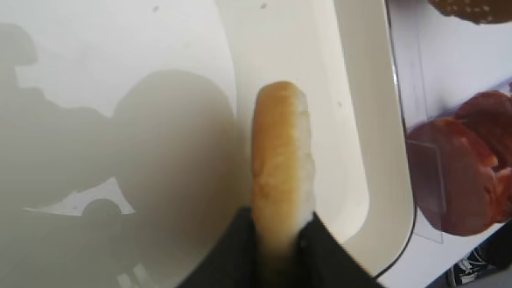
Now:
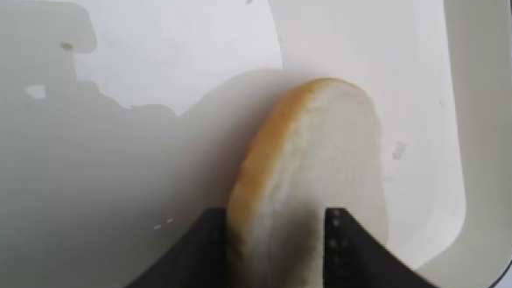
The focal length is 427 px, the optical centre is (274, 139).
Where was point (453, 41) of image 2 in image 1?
[347, 51]
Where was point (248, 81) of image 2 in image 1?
[160, 82]
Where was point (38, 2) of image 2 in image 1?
out of view
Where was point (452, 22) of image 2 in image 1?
[345, 35]
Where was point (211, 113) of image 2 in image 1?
[125, 109]
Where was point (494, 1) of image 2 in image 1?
[375, 17]
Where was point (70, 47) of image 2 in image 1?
out of view
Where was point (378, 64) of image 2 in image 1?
[280, 70]
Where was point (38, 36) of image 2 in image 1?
out of view
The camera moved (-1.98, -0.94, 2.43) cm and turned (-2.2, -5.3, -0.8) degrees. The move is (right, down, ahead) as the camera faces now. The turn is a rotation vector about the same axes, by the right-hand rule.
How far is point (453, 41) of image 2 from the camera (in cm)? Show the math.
Match in image 1: (347, 51)
Lens distortion: small
With the camera's turn undone = (347, 51) rotated by (2.2, 5.3, 0.8) degrees = (391, 33)
Parallax in x = 391 − 453 = -62 px
Pixels from centre = 391 − 274 = 117 px
Depth = (focal length × move right − pixels from centre × move ahead) ÷ parallax = (427 × (-1.98) − 117 × 2.43) ÷ (-62) = (-845.46 − 284.31) ÷ (-62) = -1129.77 ÷ (-62) = 18.2 cm
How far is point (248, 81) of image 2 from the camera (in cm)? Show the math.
Match in image 1: (160, 82)
Lens distortion: small
With the camera's turn undone = (160, 82) rotated by (2.2, 5.3, 0.8) degrees = (202, 65)
Parallax in x = 202 − 248 = -46 px
Pixels from centre = 202 − 274 = -72 px
Depth = (focal length × move right − pixels from centre × move ahead) ÷ parallax = (427 × (-1.98) − (-72) × 2.43) ÷ (-46) = (-845.46 − (-174.96)) ÷ (-46) = -670.5 ÷ (-46) = 14.6 cm
